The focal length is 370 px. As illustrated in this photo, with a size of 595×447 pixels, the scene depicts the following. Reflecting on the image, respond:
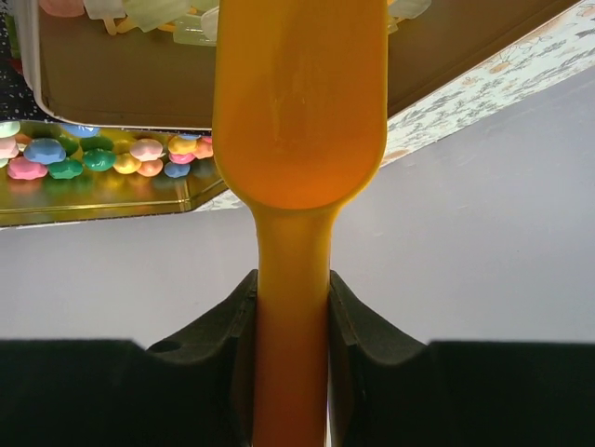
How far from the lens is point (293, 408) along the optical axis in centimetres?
10.6

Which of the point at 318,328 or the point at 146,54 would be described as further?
the point at 146,54

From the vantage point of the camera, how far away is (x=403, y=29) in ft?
0.686

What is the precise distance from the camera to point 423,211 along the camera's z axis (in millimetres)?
638

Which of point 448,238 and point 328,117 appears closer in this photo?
point 328,117

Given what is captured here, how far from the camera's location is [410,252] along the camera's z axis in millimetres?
663

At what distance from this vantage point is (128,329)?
0.566 m

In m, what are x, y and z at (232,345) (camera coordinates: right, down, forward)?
(-0.013, 0.024, 0.073)

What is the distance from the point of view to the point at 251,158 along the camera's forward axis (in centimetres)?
10.4

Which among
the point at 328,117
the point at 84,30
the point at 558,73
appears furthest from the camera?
the point at 558,73

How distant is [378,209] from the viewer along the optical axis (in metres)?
0.708

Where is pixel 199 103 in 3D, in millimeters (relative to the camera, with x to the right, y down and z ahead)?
(-49, -62, 182)

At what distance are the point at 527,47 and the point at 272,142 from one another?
1.043 feet

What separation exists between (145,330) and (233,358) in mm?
579

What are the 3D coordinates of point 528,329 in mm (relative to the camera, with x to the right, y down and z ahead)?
(331, 145, 519)

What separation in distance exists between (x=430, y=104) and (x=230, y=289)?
18.38 inches

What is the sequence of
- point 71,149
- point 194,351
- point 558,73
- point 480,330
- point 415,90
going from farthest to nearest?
point 480,330 → point 558,73 → point 71,149 → point 415,90 → point 194,351

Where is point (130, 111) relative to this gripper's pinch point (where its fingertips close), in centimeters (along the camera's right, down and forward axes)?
(-7.3, -7.1, 1.3)

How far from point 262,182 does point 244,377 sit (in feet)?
0.170

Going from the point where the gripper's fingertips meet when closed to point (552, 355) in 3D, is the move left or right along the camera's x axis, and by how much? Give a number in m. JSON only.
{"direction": "right", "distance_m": 0.025}

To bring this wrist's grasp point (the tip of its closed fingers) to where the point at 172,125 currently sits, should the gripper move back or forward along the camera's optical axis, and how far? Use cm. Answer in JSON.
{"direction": "forward", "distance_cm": 2.2}

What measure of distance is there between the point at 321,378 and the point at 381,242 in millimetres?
623

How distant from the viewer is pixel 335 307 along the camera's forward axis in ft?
0.329

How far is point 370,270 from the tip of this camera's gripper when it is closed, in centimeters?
60.7

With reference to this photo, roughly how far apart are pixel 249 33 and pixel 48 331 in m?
0.561

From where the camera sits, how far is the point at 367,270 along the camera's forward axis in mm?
741

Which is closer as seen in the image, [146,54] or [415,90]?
[146,54]
